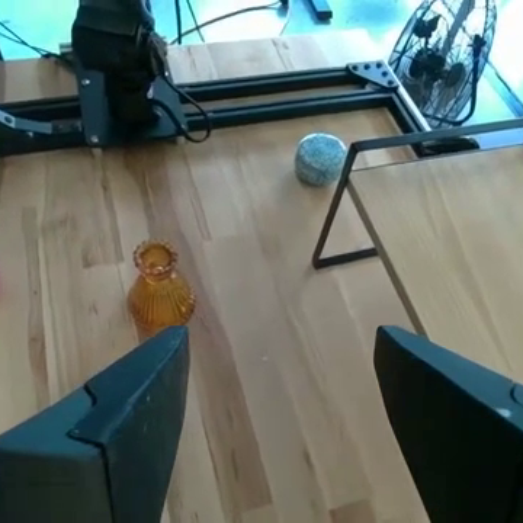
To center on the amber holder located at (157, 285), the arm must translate left.
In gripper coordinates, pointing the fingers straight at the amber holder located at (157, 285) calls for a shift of 9.4 cm to the left and 12.1 cm down.
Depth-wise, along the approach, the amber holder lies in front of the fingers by 31.2 cm.
